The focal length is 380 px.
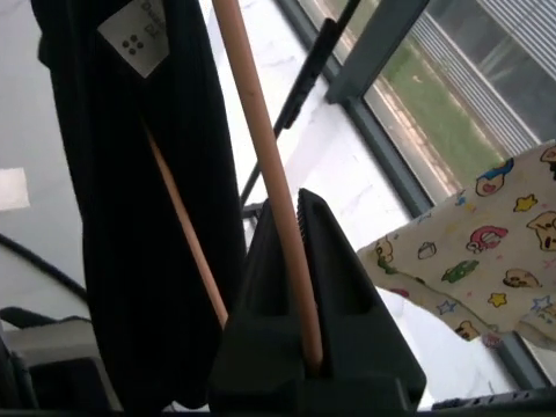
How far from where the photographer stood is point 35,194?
114.1 cm

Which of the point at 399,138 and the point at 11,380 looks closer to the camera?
the point at 11,380

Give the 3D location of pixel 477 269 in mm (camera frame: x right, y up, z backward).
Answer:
(270, -82, -517)

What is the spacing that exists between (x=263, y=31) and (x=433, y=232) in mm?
2035

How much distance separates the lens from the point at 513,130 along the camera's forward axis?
1.350m

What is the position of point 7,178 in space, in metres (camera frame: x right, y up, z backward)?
(-0.848, 0.093, -1.133)

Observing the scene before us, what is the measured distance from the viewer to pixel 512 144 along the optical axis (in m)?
1.360

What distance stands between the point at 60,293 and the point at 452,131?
59.84 inches

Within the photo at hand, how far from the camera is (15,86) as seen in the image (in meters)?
1.308

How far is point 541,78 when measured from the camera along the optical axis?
125.5 centimetres

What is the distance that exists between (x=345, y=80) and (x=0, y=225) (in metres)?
1.516

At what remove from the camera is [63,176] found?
1199mm

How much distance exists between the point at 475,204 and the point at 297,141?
138.1 cm

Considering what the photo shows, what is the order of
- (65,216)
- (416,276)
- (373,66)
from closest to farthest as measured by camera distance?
(416,276) → (65,216) → (373,66)

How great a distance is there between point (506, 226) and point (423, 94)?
1.335 metres

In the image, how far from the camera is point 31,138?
1.234 metres

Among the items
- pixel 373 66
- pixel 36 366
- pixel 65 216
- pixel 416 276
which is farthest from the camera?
pixel 373 66

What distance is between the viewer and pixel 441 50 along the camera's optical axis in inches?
60.27

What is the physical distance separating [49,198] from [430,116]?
149.1 centimetres

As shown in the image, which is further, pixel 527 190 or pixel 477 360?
pixel 477 360

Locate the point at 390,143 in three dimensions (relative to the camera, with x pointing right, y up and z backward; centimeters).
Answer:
(54.2, 31.5, -182.0)

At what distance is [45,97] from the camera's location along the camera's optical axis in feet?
4.350
